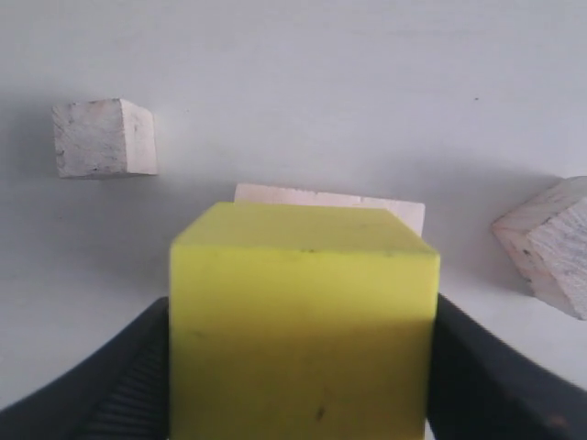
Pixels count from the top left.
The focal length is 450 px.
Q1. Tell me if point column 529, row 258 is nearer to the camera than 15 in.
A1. Yes

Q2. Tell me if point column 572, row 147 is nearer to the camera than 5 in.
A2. No

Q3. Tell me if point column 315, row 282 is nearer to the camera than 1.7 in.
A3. No

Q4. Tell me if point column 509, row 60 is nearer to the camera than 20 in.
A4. Yes

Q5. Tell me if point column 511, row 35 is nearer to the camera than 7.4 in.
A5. No

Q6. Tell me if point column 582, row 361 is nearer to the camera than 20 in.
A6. Yes

